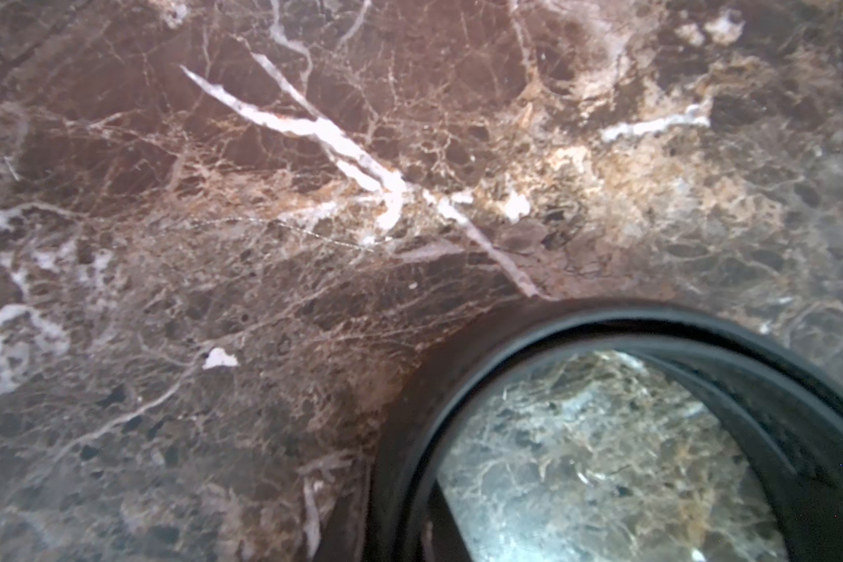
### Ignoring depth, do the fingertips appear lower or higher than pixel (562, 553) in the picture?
higher

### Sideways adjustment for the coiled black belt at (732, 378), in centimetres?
8.4 to the right

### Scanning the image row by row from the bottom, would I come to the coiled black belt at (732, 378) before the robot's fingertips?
no

